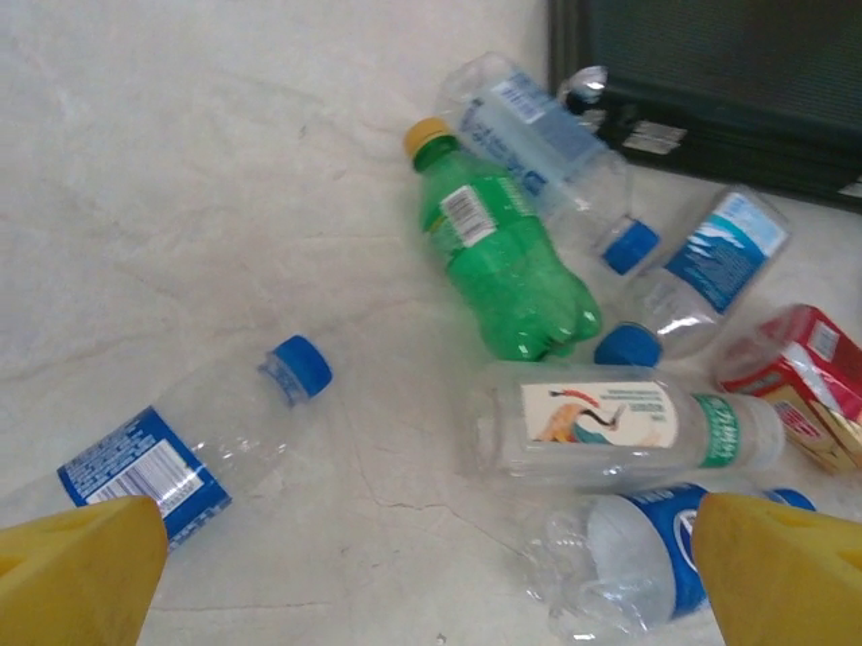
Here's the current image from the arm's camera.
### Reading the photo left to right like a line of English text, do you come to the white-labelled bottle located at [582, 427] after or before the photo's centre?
after

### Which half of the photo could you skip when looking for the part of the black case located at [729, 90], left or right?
left

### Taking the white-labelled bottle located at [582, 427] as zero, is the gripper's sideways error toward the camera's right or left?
left

